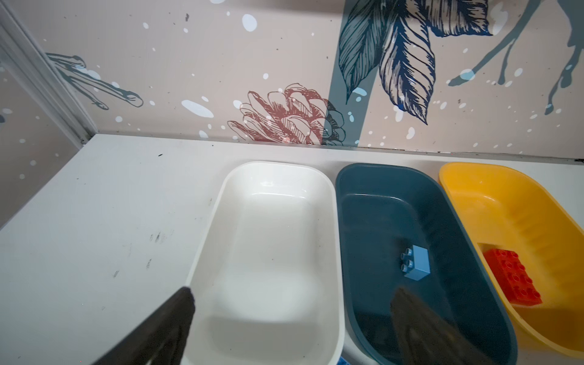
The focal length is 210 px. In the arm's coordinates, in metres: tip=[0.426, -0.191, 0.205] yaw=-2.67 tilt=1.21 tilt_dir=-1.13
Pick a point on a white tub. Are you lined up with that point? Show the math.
White tub: at (264, 283)
Where the gripper would land if lowered vertically: (278, 345)
Offset right in the picture ≈ -0.021 m
Offset up in the picture ≈ 0.063 m
Picture right, in the arm's axes = (cos(yaw), sin(yaw)) = (cos(-2.67), sin(-2.67)) = (-0.891, -0.454)
Picture up, in the arm's axes = (-sin(yaw), cos(yaw)) = (0.454, -0.891)
Move = offset right × picture right + offset up × picture up = -0.021 × (-0.891, -0.454) + 0.063 × (0.454, -0.891) = (0.047, -0.047) m
Target = tip + move = (0.426, -0.191) + (0.047, -0.047) = (0.473, -0.238) m
Distance to move = √(0.047² + (-0.047)²) = 0.066 m
Lined up (within 0.02 m)? 0.066 ≥ 0.02, so no
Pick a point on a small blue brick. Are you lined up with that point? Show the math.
Small blue brick: at (414, 257)
Where the gripper would land if lowered vertically: (278, 345)
Offset right in the picture ≈ 0.180 m
Offset up in the picture ≈ 0.084 m
Picture right, in the arm's axes = (cos(yaw), sin(yaw)) = (cos(-2.67), sin(-2.67)) = (-0.891, -0.454)
Picture up, in the arm's axes = (-sin(yaw), cos(yaw)) = (0.454, -0.891)
Move = offset right × picture right + offset up × picture up = 0.180 × (-0.891, -0.454) + 0.084 × (0.454, -0.891) = (-0.122, -0.157) m
Target = tip + move = (0.426, -0.191) + (-0.122, -0.157) = (0.304, -0.348) m
Distance to move = √((-0.122)² + (-0.157)²) = 0.199 m
Lined up (within 0.02 m)? 0.199 ≥ 0.02, so no
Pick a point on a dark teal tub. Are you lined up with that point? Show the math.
Dark teal tub: at (396, 212)
Where the gripper would land if lowered vertically: (278, 345)
Offset right in the picture ≈ 0.197 m
Offset up in the picture ≈ 0.169 m
Picture right, in the arm's axes = (cos(yaw), sin(yaw)) = (cos(-2.67), sin(-2.67)) = (-0.891, -0.454)
Picture up, in the arm's axes = (-sin(yaw), cos(yaw)) = (0.454, -0.891)
Move = offset right × picture right + offset up × picture up = 0.197 × (-0.891, -0.454) + 0.169 × (0.454, -0.891) = (-0.099, -0.240) m
Target = tip + move = (0.426, -0.191) + (-0.099, -0.240) = (0.327, -0.431) m
Distance to move = √((-0.099)² + (-0.240)²) = 0.260 m
Lined up (within 0.02 m)? 0.260 ≥ 0.02, so no
